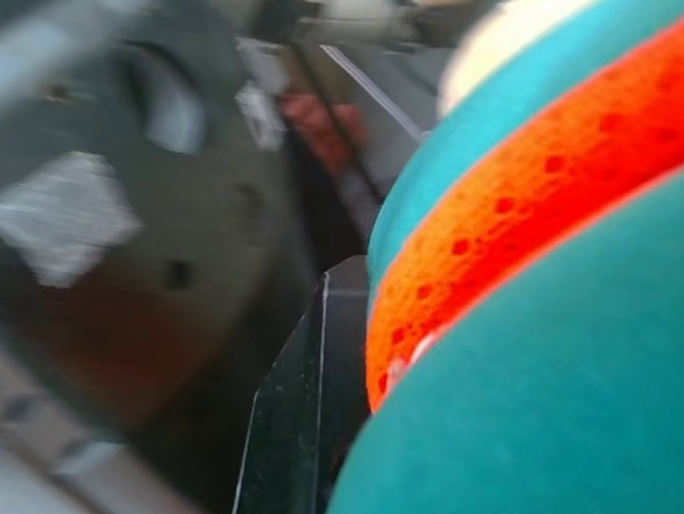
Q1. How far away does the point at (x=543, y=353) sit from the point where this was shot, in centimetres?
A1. 5.1

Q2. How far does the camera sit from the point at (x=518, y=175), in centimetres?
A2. 6.1

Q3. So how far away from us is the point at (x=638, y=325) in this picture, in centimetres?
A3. 4.9

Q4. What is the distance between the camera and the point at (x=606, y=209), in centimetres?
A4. 5.7

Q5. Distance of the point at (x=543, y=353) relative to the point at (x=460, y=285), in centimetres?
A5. 1.4

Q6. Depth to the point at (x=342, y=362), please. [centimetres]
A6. 7.0

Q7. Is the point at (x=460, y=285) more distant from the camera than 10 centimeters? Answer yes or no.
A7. no

